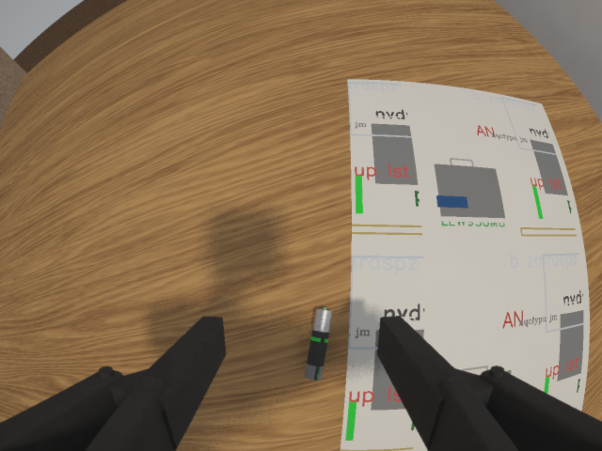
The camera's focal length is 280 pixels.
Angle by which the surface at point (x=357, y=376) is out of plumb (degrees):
90
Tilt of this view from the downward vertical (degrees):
19
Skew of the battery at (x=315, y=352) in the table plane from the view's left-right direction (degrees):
80
